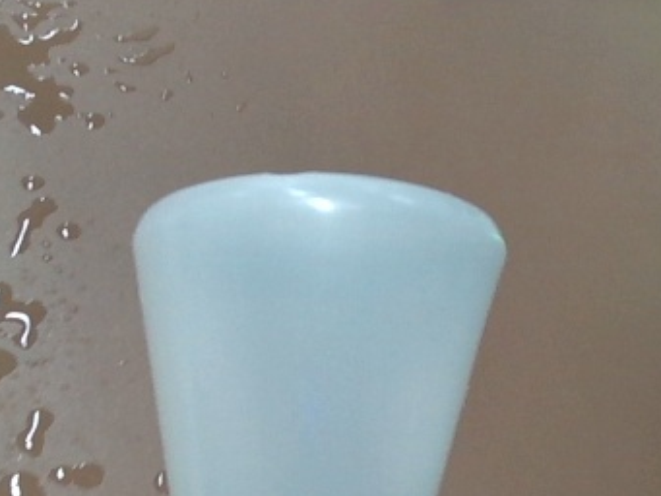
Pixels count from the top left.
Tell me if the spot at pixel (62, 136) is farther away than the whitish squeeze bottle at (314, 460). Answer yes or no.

yes

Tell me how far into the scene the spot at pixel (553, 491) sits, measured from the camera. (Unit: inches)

14.7 in

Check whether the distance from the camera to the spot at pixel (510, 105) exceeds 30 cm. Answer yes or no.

yes

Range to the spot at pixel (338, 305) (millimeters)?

117 mm

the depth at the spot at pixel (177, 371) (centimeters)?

12.6 cm

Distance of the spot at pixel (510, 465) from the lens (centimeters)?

37.5 cm

